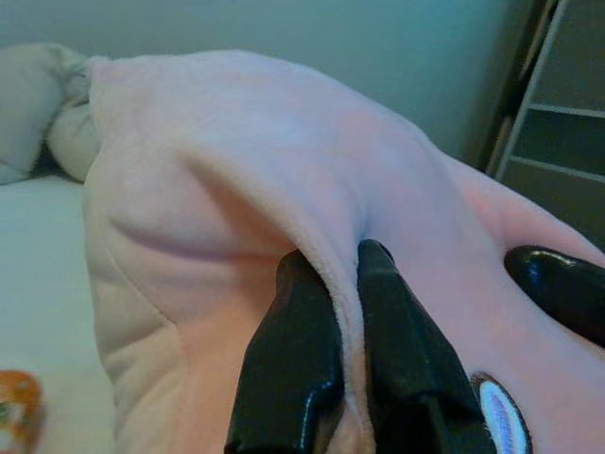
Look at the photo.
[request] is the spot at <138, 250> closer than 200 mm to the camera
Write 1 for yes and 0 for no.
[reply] 1
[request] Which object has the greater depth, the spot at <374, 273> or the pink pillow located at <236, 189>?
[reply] The pink pillow located at <236, 189>.
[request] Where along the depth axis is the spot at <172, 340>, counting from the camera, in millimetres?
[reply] 112 mm.
